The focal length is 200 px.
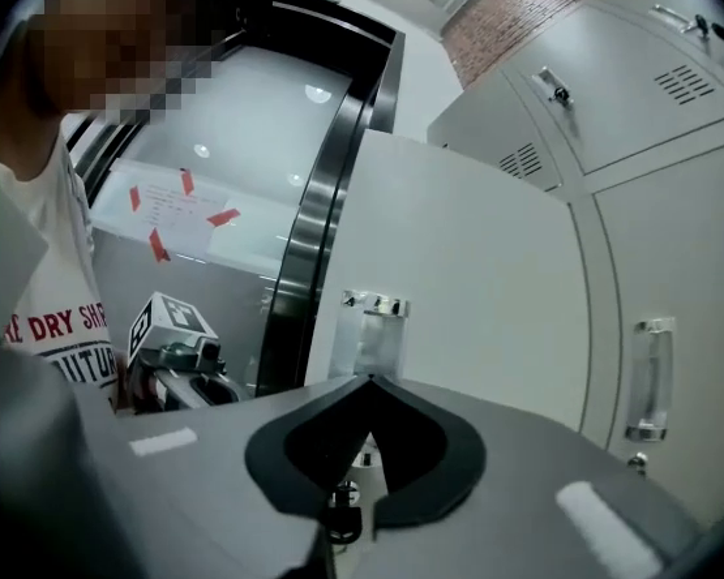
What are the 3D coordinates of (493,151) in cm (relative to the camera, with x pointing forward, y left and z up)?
(27.3, -24.4, 25.7)

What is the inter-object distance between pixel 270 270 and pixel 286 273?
4.4 cm

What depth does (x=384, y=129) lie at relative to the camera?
0.464m

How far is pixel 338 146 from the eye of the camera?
650mm

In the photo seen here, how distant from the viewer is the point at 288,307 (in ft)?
1.704

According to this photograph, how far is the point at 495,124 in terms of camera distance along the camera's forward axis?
270 mm

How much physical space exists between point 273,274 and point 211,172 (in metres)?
0.388

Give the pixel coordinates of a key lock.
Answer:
(342, 509)

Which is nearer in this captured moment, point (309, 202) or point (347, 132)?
point (309, 202)

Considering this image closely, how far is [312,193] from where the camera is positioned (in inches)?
23.21

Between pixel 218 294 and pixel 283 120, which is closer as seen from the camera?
pixel 218 294

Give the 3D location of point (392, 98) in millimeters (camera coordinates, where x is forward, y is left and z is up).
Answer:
(508, -93, 663)

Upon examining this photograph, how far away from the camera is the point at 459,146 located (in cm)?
36.5

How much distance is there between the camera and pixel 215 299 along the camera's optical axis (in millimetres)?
457

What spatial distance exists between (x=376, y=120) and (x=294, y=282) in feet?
1.726

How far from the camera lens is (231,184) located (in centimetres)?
49.9

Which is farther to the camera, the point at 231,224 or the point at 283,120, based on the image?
the point at 283,120

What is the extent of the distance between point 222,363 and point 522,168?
0.492 meters
